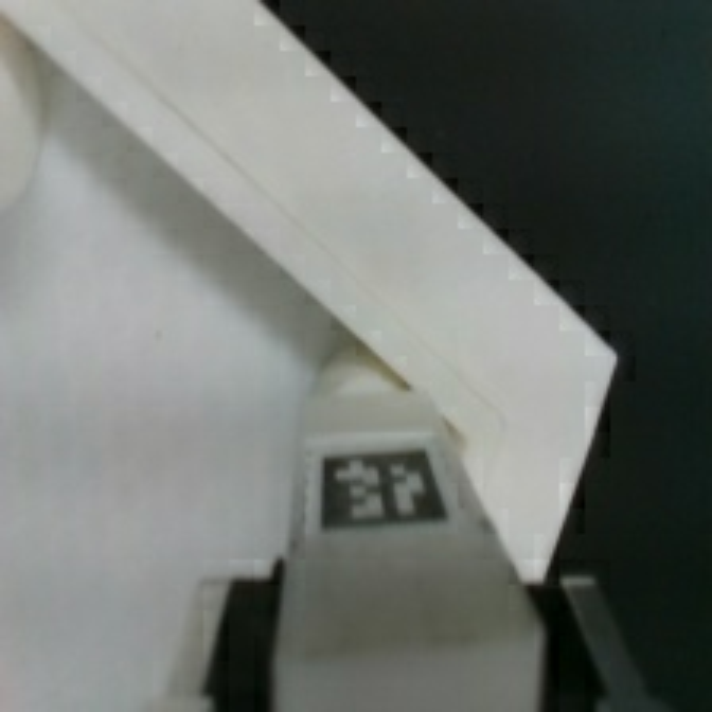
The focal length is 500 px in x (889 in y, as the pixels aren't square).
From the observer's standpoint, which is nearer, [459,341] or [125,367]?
[459,341]

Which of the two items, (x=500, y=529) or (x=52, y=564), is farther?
(x=52, y=564)

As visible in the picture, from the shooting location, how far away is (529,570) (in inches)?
5.01

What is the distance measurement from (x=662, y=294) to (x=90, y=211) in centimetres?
16.5

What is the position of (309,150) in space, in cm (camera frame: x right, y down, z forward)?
(-1.2, -2.6, 11.4)

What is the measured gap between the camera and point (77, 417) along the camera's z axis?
145mm

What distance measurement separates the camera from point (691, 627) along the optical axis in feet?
0.53

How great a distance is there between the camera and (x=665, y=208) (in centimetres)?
14.7

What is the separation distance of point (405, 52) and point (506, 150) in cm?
3.3

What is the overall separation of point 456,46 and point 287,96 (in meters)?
0.05

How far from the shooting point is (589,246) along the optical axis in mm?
147

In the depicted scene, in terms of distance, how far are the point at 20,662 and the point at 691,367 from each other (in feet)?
0.69

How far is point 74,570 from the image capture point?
0.494 ft

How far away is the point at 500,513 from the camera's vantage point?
12.6 cm

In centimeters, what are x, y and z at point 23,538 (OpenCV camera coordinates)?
(-10.0, 3.1, 14.9)

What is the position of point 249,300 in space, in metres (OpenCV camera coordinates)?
(-0.032, -0.008, 0.144)

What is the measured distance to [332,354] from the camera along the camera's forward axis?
0.478ft

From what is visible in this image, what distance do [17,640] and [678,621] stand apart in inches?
8.13

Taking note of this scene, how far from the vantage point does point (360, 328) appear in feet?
0.39

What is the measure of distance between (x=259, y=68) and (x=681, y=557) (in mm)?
151

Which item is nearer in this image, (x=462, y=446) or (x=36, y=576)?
(x=462, y=446)
